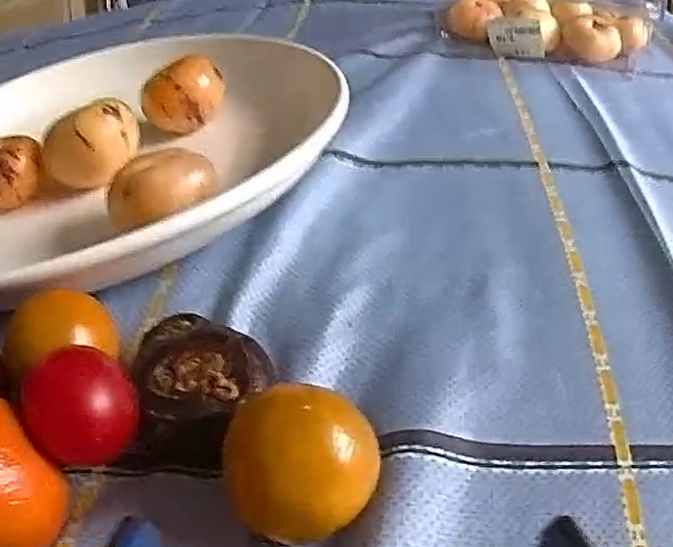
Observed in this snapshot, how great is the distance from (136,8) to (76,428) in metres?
0.60

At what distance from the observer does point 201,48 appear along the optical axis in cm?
36.7

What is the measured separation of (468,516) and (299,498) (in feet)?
0.15

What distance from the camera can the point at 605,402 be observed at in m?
0.17

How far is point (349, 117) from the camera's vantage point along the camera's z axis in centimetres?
32.7

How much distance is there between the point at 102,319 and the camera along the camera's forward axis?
0.18 meters

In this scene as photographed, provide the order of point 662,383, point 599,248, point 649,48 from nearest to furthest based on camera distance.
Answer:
1. point 662,383
2. point 599,248
3. point 649,48

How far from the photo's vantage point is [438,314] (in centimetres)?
20.7

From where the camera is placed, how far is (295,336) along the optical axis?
0.20m

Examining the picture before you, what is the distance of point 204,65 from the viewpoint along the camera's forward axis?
0.981 ft

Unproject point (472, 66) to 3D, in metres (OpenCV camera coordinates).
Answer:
(0.090, -0.141, 0.397)

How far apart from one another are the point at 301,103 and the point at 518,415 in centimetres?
19.5

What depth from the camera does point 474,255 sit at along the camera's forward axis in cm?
23.2

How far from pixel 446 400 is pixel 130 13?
0.58 m

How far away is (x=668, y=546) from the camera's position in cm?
13.2

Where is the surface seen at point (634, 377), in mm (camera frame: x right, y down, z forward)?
(94, 30, 179)

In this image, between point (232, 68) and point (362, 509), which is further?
point (232, 68)

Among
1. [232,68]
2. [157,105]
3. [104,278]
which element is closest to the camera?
[104,278]

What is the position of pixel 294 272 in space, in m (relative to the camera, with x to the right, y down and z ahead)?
(-0.015, 0.000, 0.229)

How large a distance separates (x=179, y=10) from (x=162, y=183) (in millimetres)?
444

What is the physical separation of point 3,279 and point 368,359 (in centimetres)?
12.0

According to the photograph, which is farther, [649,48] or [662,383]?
[649,48]

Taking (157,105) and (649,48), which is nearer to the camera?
(157,105)
